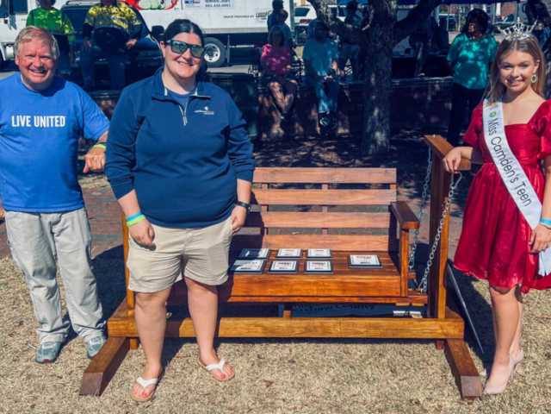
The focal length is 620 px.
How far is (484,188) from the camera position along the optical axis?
330 centimetres

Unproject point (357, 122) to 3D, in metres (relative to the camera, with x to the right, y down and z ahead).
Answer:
(1.38, -1.43, 10.42)

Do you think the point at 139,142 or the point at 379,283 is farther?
the point at 379,283

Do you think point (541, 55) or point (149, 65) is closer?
point (541, 55)

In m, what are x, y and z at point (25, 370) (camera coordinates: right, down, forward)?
(-1.57, 1.02, 3.89)

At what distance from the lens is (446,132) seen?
1025 centimetres

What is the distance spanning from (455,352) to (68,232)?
7.98 feet

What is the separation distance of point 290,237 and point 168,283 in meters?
1.39

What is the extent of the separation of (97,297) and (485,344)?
2.55 m

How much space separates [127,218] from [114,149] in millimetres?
363

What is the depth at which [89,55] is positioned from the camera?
10.6m

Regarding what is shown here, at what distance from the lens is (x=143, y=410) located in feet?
11.3

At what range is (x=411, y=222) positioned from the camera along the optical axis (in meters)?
3.71

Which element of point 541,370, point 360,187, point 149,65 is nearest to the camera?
point 541,370

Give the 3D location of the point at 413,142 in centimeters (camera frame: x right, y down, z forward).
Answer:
(218, -101, 976)

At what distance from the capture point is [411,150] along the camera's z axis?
30.6 feet

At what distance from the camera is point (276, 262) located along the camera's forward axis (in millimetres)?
4133

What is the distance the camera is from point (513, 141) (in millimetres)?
3131

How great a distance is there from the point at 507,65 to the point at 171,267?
2.03 metres

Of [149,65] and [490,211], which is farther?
[149,65]

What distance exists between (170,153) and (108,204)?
4419 mm

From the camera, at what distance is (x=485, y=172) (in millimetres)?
3301

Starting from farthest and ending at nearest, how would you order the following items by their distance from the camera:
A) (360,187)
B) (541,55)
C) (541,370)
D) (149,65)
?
(149,65), (360,187), (541,370), (541,55)
